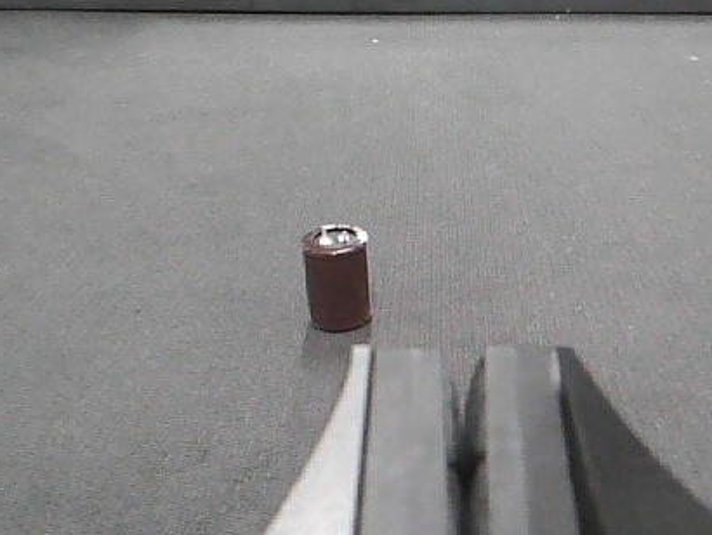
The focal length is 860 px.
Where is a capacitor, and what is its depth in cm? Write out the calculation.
Location: (337, 277)
Endpoints: (333, 224), (340, 331)
Size in pixels = √((340 - 333)² + (331 - 224)²) = 107 px
True size ≈ 5.0 cm
Distance from the camera = focal length × true size / size in pixels = 860 × 5.0 / 107 = 40.2 cm
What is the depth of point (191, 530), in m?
0.292
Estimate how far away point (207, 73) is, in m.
0.751
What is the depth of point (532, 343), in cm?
39.2
